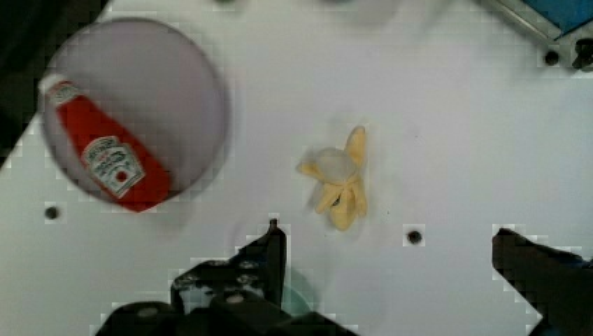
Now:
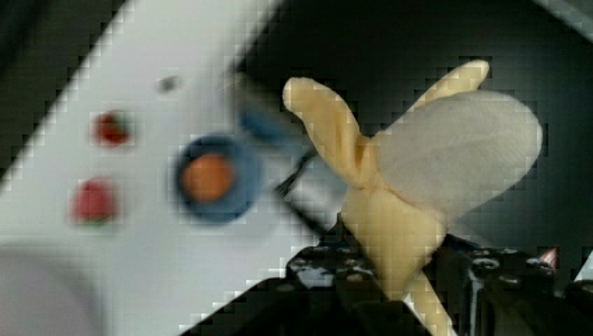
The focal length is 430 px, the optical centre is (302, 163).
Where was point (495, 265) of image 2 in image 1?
on the gripper
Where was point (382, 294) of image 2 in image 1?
on the gripper
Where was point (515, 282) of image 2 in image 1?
on the gripper
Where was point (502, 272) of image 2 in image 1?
on the gripper
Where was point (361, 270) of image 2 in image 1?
on the gripper
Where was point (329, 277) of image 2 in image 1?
on the gripper
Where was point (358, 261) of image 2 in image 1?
on the gripper
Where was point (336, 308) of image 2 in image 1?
on the gripper
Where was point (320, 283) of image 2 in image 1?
on the gripper
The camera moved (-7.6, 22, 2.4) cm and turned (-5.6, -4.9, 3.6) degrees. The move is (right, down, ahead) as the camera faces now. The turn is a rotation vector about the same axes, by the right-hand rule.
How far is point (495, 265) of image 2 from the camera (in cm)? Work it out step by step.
Same point in image 1: it moves with the camera, so can't triangulate
Depth ≈ 12.5 cm
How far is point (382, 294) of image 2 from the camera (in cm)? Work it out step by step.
Same point in image 1: it moves with the camera, so can't triangulate
Depth ≈ 10.4 cm
